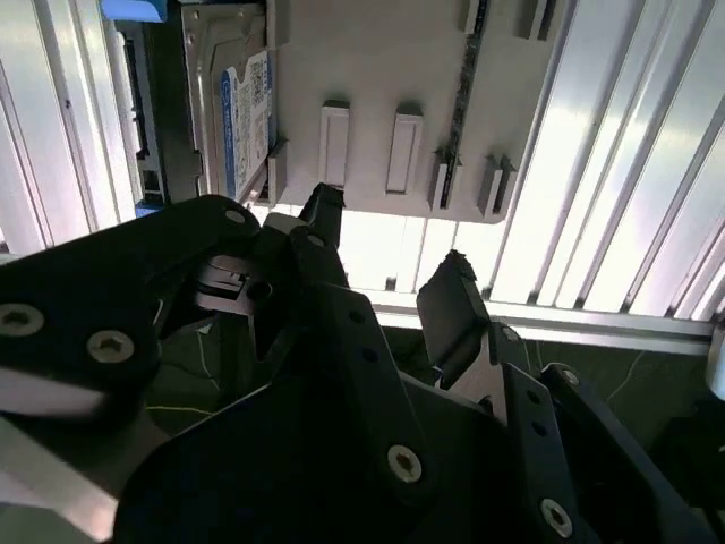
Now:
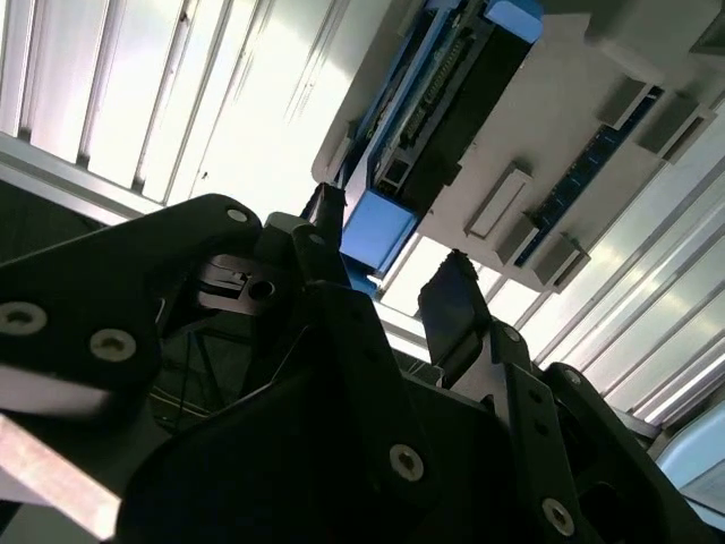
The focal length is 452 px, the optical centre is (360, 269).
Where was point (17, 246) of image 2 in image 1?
hidden
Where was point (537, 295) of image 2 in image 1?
[502, 226]
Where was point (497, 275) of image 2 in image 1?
[448, 223]
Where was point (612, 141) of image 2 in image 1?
[474, 46]
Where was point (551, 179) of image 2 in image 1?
[445, 109]
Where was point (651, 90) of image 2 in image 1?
out of view
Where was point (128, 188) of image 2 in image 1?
hidden
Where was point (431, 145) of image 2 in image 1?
[165, 149]
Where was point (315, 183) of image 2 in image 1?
hidden
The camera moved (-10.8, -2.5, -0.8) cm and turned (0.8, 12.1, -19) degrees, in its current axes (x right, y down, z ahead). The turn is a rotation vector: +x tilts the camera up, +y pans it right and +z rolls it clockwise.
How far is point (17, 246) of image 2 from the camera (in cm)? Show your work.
Match in image 1: hidden, so can't triangulate
Estimated depth ≈ 124.9 cm
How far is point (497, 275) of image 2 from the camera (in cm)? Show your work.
Match in image 1: (448, 223)
Lens distortion: small
With the camera's turn undone = (448, 223) rotated by (-0.8, -12.1, 19) degrees = (362, 245)
Shift in x = 362 - 497 = -135 px
Pixels from centre = 362 - 360 = 2 px
Depth = (focal length × move right - pixels from centre × move ahead) / shift = (452 × (-10.8) - 2 × (-0.8)) / (-135) = (-4881.6 - (-1.6)) / (-135) = -4880 / (-135) = 36.1 cm
